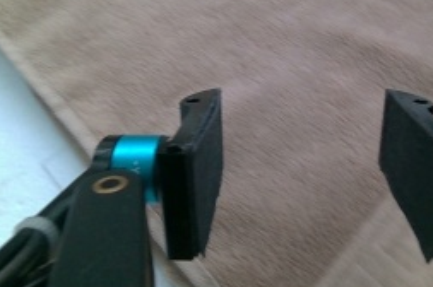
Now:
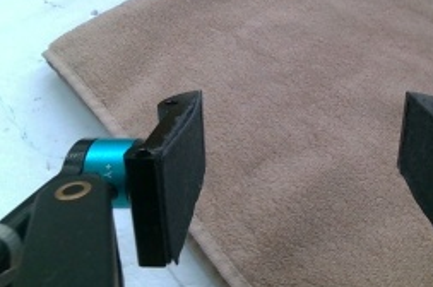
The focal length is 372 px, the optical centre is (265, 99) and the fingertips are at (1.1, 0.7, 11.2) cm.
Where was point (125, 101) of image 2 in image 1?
[33, 32]
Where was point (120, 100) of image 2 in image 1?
[27, 31]
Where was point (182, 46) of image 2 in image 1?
out of view
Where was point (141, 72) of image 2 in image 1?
[55, 5]
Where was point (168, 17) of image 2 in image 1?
out of view
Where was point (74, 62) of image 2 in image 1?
out of view
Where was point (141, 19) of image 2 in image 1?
out of view
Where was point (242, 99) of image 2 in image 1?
[167, 32]
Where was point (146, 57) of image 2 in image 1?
out of view
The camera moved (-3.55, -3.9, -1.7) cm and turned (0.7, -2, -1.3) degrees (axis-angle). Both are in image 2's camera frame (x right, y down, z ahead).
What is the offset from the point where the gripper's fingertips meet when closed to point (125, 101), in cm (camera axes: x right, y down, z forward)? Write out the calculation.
Same point in image 1: (33, 32)
Lens distortion: small
Corrected for the turn = (33, 32) rotated by (-0.7, 2, 1.3) degrees = (53, 33)
Disparity in x = 53 - 125 = -72 px
Pixels from centre = 53 - 265 = -212 px
Depth = (focal length × move right - pixels from centre × move ahead) / disparity = (372 × (-3.55) - (-212) × (-1.7)) / (-72) = (-1320.6 - 360.4) / (-72) = -1681 / (-72) = 23.3 cm
Right of the camera = (x - centre x) × depth / focal length = (125 - 265) × 23.3 / 372 = -8.8 cm
Down from the camera = (y - centre y) × depth / focal length = (101 - 99) × 23.3 / 372 = 0.1 cm
Offset = (right, down, depth) - fingertips = (-8.8, 0.1, 23.3) - (1.1, 0.7, 11.2) = (-9.9, -0.6, 12.1) cm
Between the fingers? no
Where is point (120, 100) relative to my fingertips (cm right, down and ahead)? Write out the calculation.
Same point in image 1: (27, 31)
Lens distortion: small
Corrected for the turn = (27, 31) rotated by (-0.7, 2, 1.3) degrees = (47, 32)
Disparity in x = 47 - 120 = -73 px
Pixels from centre = 47 - 265 = -218 px
Depth = (focal length × move right - pixels from centre × move ahead) / disparity = (372 × (-3.55) - (-218) × (-1.7)) / (-73) = (-1320.6 - 370.6) / (-73) = -1691.2 / (-73) = 23.2 cm
Right of the camera = (x - centre x) × depth / focal length = (120 - 265) × 23.2 / 372 = -9.0 cm
Down from the camera = (y - centre y) × depth / focal length = (100 - 99) × 23.2 / 372 = 0.1 cm
Offset = (right, down, depth) - fingertips = (-9.0, 0.1, 23.2) - (1.1, 0.7, 11.2) = (-10.1, -0.6, 12.0) cm
Between the fingers? no
